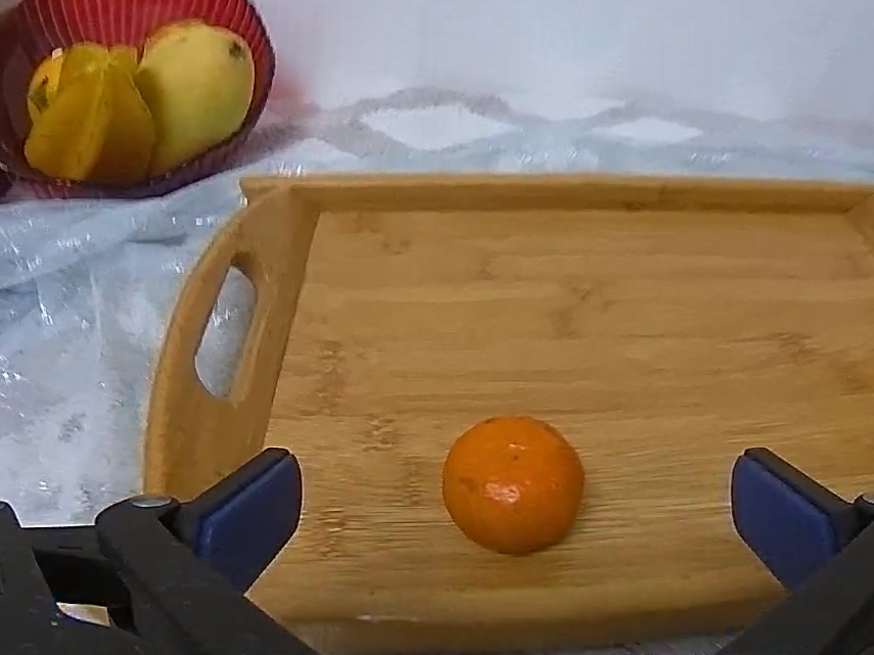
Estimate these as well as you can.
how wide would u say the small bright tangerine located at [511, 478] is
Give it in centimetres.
4.1

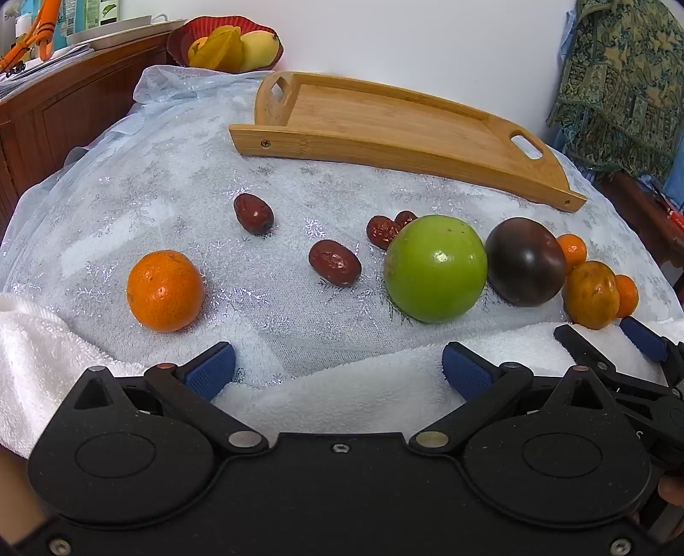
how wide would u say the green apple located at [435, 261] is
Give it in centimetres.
5.5

